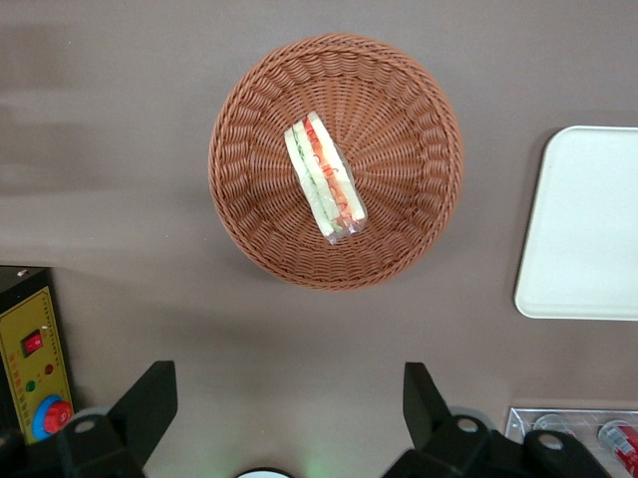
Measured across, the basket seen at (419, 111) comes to 28.9 cm.
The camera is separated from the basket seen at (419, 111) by 44.7 cm.
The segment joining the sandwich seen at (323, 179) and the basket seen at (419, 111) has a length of 14.7 cm.
